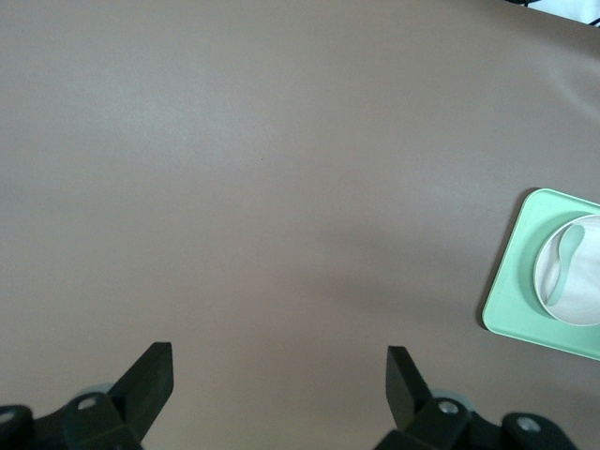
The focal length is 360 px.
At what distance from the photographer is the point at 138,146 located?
577 mm

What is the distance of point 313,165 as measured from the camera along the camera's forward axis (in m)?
0.596

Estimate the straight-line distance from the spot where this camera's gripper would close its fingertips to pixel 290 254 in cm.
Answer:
45.1

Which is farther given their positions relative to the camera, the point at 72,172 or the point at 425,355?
the point at 425,355

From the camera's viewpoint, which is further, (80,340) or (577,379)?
(577,379)

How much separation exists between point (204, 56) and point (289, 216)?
283 millimetres

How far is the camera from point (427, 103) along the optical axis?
59.3 cm

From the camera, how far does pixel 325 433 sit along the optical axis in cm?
66.5

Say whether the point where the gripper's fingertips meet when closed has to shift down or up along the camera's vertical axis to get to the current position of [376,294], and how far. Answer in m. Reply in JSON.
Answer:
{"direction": "down", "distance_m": 0.052}

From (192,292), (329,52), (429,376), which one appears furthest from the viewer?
(429,376)

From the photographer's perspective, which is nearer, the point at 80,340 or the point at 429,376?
the point at 80,340

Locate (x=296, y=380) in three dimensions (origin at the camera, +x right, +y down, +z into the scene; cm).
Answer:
(-1.1, 27.0, 64.7)

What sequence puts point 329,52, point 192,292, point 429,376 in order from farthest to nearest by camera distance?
point 429,376 > point 192,292 > point 329,52

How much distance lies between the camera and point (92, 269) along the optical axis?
1.969 ft

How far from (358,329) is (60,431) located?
579mm

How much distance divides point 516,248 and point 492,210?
8.0 centimetres

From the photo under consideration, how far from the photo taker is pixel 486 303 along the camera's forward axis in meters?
0.642

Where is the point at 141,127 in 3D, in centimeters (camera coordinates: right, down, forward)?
(-25.7, -16.0, 57.3)

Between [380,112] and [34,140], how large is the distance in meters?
0.552

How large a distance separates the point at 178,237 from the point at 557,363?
0.722 m

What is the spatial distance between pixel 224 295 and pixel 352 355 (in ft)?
0.823

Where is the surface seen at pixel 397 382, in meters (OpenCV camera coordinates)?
(0.035, 0.057, 0.133)

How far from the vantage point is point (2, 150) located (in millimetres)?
566

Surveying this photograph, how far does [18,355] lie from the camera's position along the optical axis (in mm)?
614

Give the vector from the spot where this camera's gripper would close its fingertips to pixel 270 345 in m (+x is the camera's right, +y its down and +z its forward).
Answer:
(-0.047, 0.142, 0.471)

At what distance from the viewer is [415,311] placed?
0.642m

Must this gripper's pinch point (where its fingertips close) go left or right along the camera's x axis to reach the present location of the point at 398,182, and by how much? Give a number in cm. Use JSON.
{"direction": "right", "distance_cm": 17.1}
